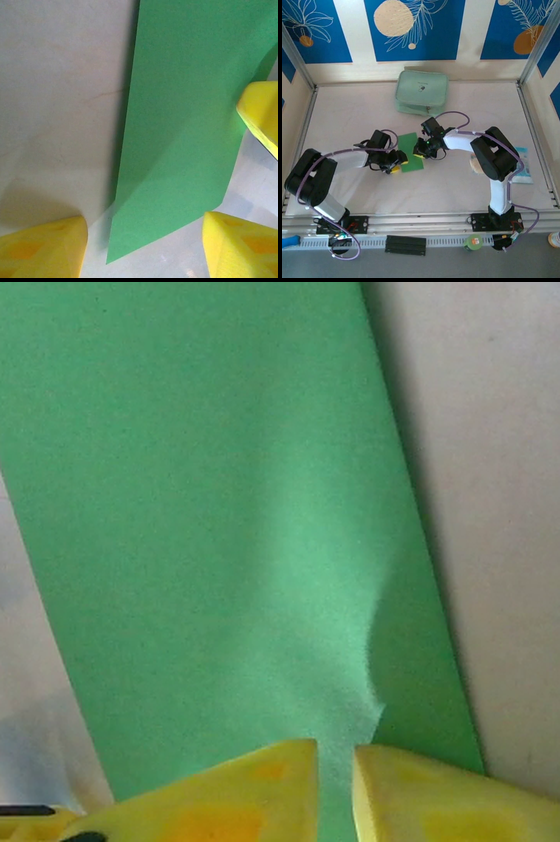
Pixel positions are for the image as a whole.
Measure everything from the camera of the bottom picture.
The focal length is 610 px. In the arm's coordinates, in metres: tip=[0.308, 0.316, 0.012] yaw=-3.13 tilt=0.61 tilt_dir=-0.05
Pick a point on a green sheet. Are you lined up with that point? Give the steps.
Green sheet: at (205, 491)
Going straight down, the gripper lands at: (348, 768)
Offset right in the picture ≈ -0.025 m
Offset up in the picture ≈ 0.040 m
Picture right, in the arm's axes = (cos(yaw), sin(yaw)) = (cos(-3.13), sin(-3.13)) = (-1.000, -0.012)
Picture up, in the arm's axes = (-sin(yaw), cos(yaw)) = (0.012, -1.000)
Move = offset right × picture right + offset up × picture up = -0.025 × (-1.000, -0.012) + 0.040 × (0.012, -1.000) = (0.025, -0.040) m
New position = tip + move = (0.308, 0.316) + (0.025, -0.040) = (0.333, 0.276) m
Distance to move = √(0.025² + (-0.040)²) = 0.047 m
Lined up (within 0.02 m)? 0.047 ≥ 0.02, so no
